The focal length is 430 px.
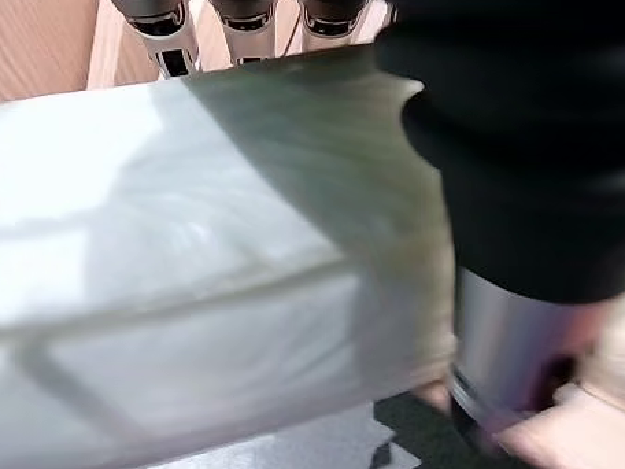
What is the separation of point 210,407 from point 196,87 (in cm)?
6.3

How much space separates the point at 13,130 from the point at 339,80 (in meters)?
0.066

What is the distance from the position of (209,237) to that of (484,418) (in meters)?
0.064

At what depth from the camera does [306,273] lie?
7.4 centimetres

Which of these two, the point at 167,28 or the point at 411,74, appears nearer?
the point at 411,74

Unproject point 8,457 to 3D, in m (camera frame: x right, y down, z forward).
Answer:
(-0.056, 0.041, 0.077)

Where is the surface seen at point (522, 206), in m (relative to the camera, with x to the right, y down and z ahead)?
(0.026, -0.003, 0.055)

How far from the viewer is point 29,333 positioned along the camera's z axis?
0.068 meters

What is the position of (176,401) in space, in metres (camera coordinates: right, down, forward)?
(-0.024, 0.029, 0.076)

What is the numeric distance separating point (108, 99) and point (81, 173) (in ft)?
0.062

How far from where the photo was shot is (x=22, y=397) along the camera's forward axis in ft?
0.226

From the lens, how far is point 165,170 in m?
0.079

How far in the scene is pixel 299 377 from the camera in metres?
0.079

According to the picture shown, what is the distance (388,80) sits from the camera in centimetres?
8.9

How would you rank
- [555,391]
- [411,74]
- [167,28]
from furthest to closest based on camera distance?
[167,28], [555,391], [411,74]

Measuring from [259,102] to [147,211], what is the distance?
3.2 cm

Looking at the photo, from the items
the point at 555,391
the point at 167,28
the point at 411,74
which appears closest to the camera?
the point at 411,74

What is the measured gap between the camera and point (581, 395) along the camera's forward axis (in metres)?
0.111

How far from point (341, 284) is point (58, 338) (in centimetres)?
4.7

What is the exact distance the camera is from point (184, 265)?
0.069 m

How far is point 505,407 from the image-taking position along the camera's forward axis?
8.4 centimetres

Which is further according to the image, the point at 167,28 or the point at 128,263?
the point at 167,28
